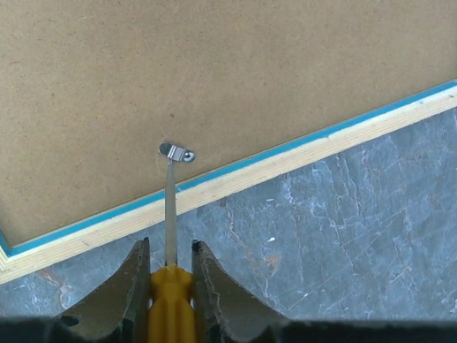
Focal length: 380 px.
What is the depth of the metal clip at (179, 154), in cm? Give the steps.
Physical size ~ 2.1 cm
Edges: (160, 147), (193, 159)
Apparent size = sqrt((193 - 160)**2 + (159 - 147)**2) = 35 px
Distance = focal length * physical size / apparent size = 380 * 2.1 / 35 = 22.8 cm
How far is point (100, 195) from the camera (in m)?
0.219
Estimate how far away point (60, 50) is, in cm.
18.1
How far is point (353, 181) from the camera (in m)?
0.280
